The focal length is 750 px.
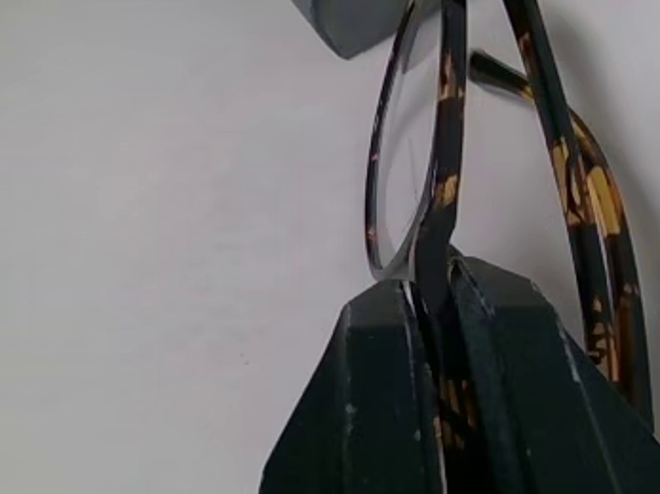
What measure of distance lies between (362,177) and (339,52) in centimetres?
3.0

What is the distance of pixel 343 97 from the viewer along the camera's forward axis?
14.8cm

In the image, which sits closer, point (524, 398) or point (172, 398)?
point (524, 398)

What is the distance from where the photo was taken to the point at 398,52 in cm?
14.8

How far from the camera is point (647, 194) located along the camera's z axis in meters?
0.123

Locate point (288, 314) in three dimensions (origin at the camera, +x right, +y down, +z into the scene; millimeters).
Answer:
(-7, 12, 129)

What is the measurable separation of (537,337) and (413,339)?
12 mm

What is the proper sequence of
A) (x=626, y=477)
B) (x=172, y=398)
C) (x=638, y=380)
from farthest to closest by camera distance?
(x=172, y=398), (x=638, y=380), (x=626, y=477)

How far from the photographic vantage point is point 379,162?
0.139 m

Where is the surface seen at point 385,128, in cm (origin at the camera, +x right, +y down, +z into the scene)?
(1.1, -2.3, 14.3)

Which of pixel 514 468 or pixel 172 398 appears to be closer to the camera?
pixel 514 468

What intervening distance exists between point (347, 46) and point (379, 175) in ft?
0.100

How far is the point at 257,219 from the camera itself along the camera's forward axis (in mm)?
139

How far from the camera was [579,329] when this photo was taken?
113mm

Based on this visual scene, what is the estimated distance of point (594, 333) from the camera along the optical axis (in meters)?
0.093

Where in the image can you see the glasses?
[451,114]

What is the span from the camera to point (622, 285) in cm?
9.8
